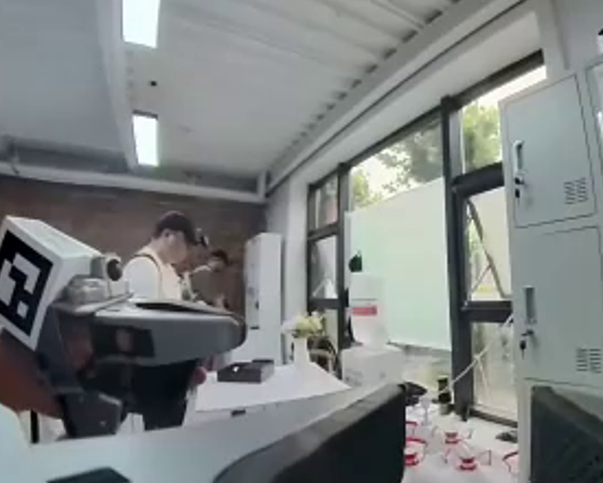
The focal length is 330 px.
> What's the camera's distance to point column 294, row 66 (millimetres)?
Estimated at 2616 millimetres.
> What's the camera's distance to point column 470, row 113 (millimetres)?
Estimated at 2029 millimetres.
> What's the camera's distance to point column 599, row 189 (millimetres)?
Estimated at 575 millimetres.
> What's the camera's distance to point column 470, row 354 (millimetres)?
Estimated at 1917 millimetres.
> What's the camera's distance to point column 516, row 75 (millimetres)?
Estimated at 1613 millimetres.
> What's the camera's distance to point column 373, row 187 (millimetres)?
Estimated at 3285 millimetres.
